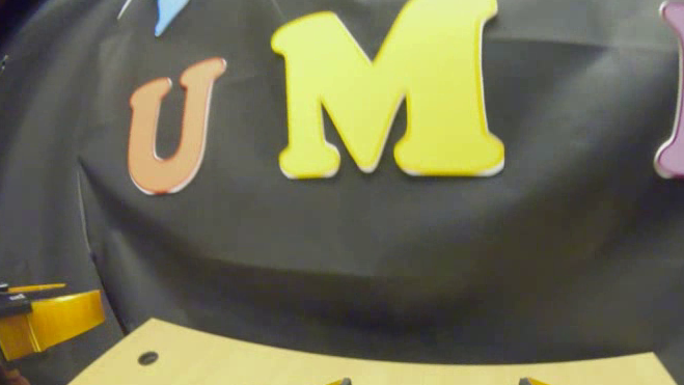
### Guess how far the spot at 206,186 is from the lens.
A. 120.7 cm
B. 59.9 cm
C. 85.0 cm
B

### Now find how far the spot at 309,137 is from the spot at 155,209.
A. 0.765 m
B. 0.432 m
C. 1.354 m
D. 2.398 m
B

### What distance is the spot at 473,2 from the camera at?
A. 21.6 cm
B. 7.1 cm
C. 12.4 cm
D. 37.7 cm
D

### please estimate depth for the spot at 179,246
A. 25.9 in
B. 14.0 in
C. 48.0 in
A

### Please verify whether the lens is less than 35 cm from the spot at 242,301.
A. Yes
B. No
B

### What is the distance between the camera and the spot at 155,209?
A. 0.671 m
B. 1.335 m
A

